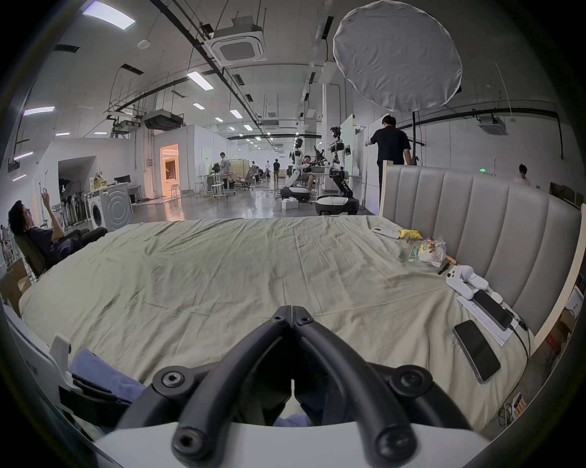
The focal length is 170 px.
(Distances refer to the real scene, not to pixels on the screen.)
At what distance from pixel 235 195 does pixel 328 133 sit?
3742 mm

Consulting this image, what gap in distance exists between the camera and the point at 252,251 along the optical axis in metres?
0.603

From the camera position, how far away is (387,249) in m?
0.604

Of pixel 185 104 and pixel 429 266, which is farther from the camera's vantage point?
pixel 185 104

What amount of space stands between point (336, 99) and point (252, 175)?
4.223 m

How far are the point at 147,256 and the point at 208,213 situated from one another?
132.09 inches

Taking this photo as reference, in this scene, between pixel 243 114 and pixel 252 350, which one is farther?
pixel 243 114

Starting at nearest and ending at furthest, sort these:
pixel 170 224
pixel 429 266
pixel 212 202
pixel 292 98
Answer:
1. pixel 429 266
2. pixel 170 224
3. pixel 212 202
4. pixel 292 98

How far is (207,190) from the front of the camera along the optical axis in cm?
613.9

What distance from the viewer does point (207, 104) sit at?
17.559ft

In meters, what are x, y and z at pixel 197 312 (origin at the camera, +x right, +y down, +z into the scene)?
(-0.207, 0.171, 0.314)

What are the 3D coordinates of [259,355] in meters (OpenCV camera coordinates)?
(-0.015, 0.052, 0.062)

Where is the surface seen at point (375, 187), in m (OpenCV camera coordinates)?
(1.466, -0.835, 2.809)

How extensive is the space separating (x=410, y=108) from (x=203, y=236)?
1.475 metres

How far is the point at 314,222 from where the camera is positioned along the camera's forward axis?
0.947 meters

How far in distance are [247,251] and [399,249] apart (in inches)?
22.65

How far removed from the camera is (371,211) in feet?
10.005

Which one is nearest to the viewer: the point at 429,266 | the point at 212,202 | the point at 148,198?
the point at 429,266

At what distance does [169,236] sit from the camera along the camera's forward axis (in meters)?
0.718

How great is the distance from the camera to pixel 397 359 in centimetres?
20.9

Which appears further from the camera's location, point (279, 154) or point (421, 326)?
point (279, 154)

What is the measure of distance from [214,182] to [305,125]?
14.485 feet

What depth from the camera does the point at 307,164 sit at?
12.513 feet
